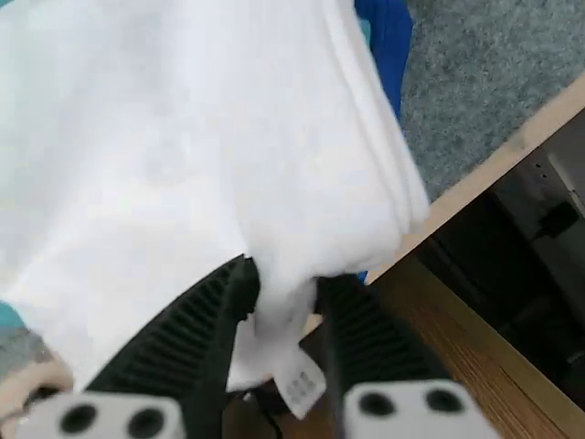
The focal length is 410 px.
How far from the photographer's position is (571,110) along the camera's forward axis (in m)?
0.242

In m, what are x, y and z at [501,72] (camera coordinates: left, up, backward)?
(-0.119, 0.078, -0.233)

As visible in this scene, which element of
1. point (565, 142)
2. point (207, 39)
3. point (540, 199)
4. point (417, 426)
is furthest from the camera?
point (540, 199)

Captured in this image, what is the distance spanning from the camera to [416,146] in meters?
0.243

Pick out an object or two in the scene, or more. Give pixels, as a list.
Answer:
- white shirt (184,137)

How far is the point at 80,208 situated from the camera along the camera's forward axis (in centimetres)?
19.5

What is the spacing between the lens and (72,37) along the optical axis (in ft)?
0.571

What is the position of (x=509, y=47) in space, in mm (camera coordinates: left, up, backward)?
(-122, 91, -229)

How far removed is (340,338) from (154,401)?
42mm

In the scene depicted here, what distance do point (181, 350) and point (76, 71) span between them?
0.456 feet

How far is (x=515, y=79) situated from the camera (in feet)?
0.771

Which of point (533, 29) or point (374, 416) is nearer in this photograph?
point (374, 416)

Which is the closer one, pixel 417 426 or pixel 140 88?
pixel 417 426

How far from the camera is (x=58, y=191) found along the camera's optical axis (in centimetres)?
19.2

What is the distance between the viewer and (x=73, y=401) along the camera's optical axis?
0.075 m

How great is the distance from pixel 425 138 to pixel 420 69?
0.126ft

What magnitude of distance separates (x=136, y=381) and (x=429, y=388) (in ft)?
0.187

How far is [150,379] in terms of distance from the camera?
0.084 metres
